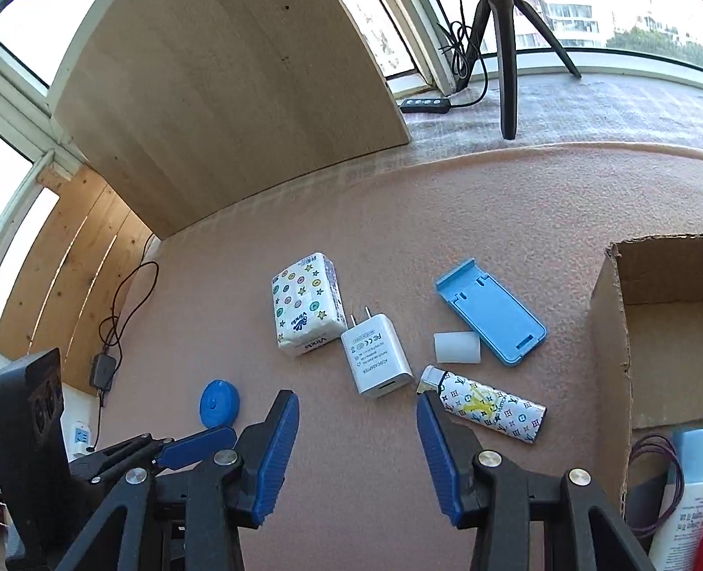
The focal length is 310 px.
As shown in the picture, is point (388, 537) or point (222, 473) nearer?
point (222, 473)

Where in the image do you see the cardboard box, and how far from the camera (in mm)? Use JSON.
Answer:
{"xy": [609, 361], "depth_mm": 114}

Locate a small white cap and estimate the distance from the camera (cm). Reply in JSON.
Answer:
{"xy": [457, 347], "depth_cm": 18.4}

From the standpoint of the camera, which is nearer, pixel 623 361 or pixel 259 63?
pixel 623 361

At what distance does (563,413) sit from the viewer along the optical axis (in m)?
0.141

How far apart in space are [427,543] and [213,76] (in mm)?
493

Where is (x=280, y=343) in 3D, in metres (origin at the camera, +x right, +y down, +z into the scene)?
(-0.055, 0.044, 0.237)

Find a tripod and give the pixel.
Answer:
(507, 52)

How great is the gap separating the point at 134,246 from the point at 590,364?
2.644 feet

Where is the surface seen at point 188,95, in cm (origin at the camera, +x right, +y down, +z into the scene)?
(-21.3, -25.7, 31.7)

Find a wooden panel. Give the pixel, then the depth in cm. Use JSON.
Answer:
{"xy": [234, 93], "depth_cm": 31.3}

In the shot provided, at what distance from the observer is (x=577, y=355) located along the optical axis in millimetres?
152

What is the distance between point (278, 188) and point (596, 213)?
1.242ft

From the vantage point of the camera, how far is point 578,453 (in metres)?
0.124

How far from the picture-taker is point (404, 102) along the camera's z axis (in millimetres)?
366

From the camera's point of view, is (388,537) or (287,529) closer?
(388,537)

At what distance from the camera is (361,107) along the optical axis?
307mm

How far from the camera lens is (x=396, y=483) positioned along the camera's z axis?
168 mm

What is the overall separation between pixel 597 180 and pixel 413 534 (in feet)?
0.996

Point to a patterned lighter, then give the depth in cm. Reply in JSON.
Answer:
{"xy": [485, 412], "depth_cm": 15.7}

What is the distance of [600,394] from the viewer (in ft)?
0.428

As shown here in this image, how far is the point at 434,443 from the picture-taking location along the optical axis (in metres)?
0.087

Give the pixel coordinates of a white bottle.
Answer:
[685, 503]
